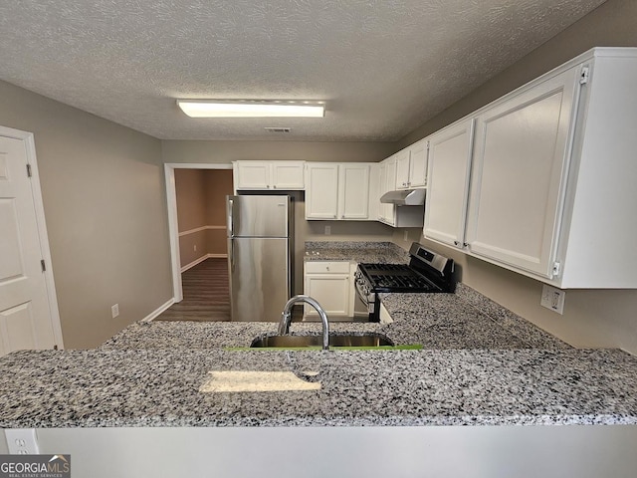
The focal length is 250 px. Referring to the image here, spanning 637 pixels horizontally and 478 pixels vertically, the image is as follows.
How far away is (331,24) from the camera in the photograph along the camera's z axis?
117 centimetres

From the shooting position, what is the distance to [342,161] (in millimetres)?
3625

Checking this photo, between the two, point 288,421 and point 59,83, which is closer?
point 288,421

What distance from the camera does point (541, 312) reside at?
1.33 meters

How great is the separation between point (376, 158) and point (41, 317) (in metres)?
3.91

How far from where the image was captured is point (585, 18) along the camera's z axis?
1106 millimetres

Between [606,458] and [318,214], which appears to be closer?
[606,458]

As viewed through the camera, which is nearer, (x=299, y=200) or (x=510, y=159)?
(x=510, y=159)

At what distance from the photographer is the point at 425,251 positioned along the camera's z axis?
251 cm

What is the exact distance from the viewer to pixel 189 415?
60 centimetres

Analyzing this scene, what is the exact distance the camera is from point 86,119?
247 cm

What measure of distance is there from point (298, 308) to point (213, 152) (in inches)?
102

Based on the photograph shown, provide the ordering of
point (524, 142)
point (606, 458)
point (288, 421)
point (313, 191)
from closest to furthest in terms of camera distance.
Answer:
point (288, 421) < point (606, 458) < point (524, 142) < point (313, 191)

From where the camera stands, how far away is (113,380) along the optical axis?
70 cm

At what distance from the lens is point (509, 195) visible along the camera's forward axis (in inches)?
42.1

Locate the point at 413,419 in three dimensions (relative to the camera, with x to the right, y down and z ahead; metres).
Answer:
(0.23, 0.43, 0.60)

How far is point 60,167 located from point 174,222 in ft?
5.65

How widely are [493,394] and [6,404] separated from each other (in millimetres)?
1229

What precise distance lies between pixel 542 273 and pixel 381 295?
3.89 feet

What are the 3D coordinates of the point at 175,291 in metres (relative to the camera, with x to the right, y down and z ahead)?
(-2.27, 0.83, 4.04)

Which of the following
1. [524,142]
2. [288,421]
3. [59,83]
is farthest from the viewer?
[59,83]

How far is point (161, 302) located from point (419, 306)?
365cm

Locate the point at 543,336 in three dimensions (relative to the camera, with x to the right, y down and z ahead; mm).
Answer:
(1141, 491, 1283)
